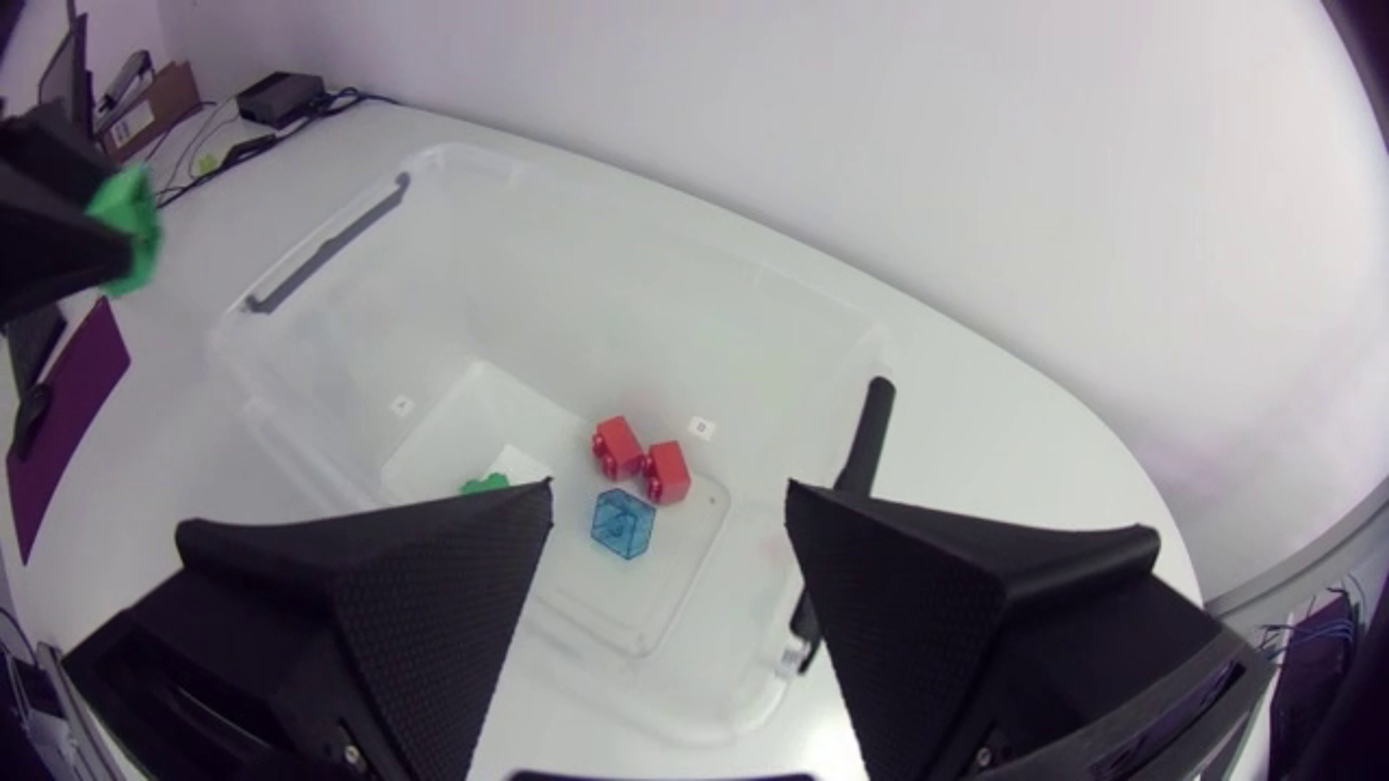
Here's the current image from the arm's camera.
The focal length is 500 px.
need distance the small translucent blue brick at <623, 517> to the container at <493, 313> around 0.165 m
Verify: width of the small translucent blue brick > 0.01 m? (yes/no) yes
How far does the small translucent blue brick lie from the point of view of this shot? around 0.282 m
